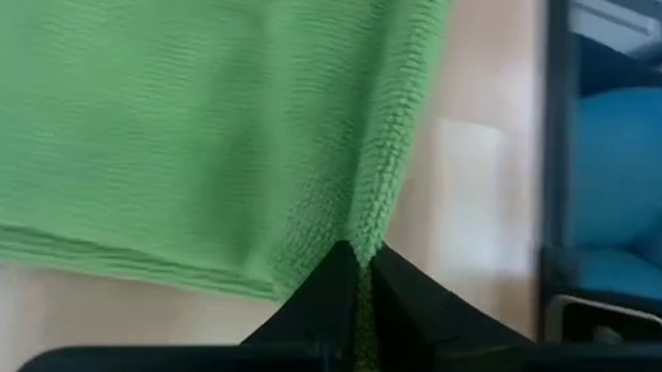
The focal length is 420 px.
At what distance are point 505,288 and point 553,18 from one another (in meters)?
0.13

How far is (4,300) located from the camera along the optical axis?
0.374ft

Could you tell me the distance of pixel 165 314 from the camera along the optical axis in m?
0.13

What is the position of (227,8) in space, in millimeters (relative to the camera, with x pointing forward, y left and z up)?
(133, 33, 57)

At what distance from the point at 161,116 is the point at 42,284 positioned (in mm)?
60

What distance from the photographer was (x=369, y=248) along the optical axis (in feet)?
0.33

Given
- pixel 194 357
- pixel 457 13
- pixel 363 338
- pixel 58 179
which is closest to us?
pixel 194 357

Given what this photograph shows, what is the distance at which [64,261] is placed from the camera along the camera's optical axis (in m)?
0.12

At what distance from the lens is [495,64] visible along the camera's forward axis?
7.43 inches

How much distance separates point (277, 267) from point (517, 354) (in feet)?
0.30

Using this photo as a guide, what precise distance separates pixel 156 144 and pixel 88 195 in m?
0.02

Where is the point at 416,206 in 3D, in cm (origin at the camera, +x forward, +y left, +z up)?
(17.1, -3.4, -0.8)

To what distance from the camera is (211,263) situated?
12.7 cm

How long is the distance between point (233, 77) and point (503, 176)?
0.13m

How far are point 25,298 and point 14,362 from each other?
0.02 meters

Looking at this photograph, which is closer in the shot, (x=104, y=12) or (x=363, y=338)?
(x=363, y=338)

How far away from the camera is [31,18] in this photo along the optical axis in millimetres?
119

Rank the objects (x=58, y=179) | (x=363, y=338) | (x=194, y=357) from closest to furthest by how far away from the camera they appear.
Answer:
(x=194, y=357), (x=363, y=338), (x=58, y=179)

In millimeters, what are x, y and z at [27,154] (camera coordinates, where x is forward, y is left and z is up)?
(115, 86, 9)

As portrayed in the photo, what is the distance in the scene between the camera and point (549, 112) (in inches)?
7.95

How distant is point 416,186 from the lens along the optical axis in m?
0.17

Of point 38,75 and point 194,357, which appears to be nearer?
point 194,357
